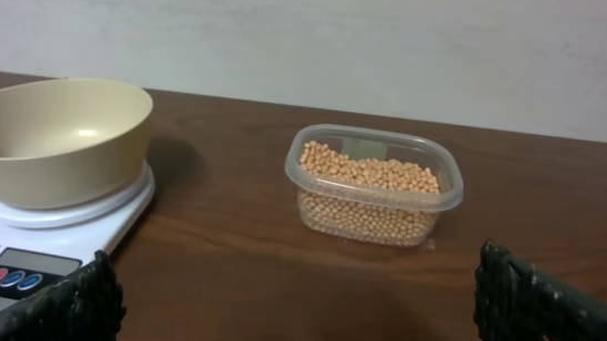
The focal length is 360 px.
> In this photo, which way must the bowl at <43, 140> travel vertically to reach the white scale at <9, 249>: up or down?
down
> Right or left — which way should the gripper go to line up with the white scale at <9, 249>?
left
> Which lateral direction in the image, right or left, should the bowl at <43, 140> be shifted to align with the gripper?
right
